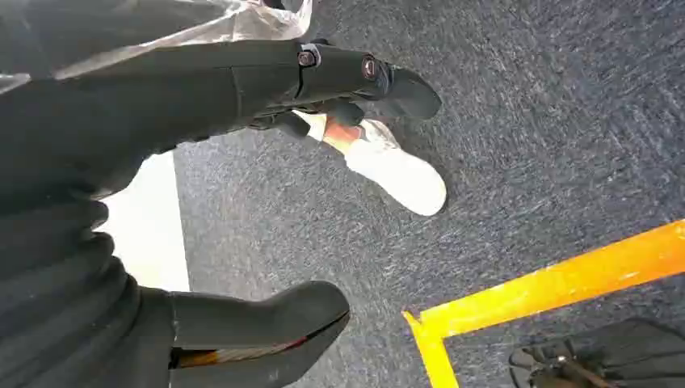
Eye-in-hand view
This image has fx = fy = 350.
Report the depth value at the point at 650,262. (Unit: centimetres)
46.9

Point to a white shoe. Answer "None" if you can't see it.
396,173

